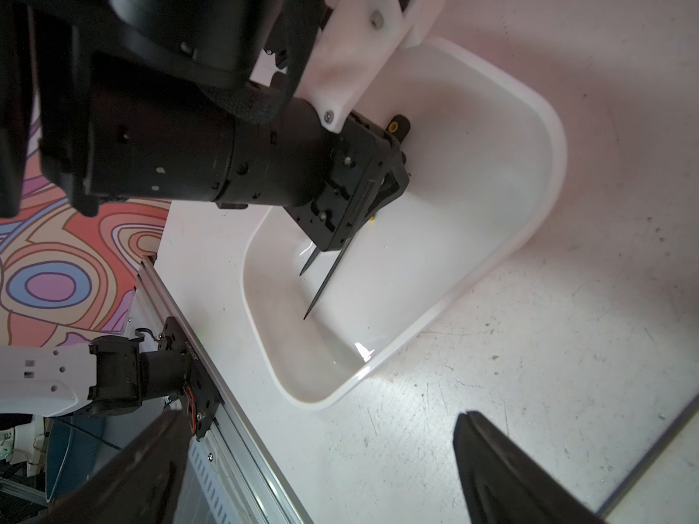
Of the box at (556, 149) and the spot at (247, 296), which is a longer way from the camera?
the spot at (247, 296)

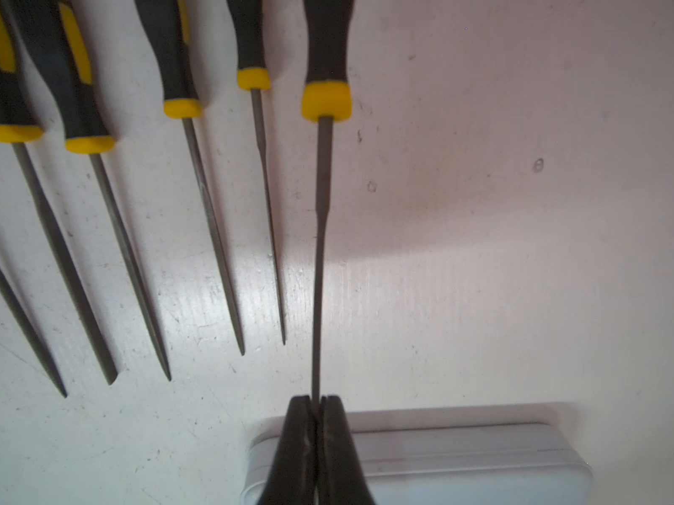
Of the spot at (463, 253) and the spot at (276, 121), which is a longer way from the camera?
the spot at (463, 253)

